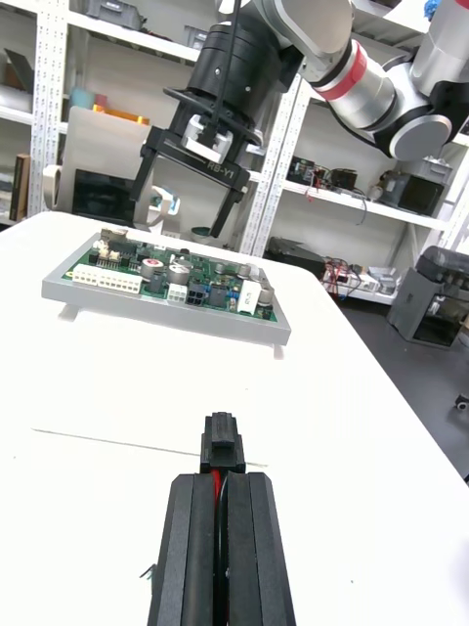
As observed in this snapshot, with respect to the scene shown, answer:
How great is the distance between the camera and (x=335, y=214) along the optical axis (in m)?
3.070

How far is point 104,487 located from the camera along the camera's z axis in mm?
316

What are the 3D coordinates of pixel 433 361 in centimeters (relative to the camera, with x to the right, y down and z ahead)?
(138.8, 34.3, 261.8)

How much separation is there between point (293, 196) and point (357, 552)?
9.456ft

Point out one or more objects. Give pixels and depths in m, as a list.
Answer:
- small black plug (222,442): 0.115 m

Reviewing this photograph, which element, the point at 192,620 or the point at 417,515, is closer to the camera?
the point at 192,620

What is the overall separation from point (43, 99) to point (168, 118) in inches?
33.32

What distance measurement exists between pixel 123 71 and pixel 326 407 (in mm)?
2834

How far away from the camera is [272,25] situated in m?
0.355

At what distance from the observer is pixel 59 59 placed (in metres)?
2.109

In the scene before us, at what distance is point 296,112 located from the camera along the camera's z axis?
2.406 meters

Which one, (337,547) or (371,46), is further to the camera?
(371,46)

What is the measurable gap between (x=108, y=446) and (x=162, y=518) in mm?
88

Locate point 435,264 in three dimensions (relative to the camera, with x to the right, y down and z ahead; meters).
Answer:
(1.461, -0.337, 2.730)

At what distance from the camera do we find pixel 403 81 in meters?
0.460

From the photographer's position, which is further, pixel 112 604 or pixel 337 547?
pixel 337 547

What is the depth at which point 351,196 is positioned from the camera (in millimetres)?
2783

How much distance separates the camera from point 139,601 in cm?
24.8
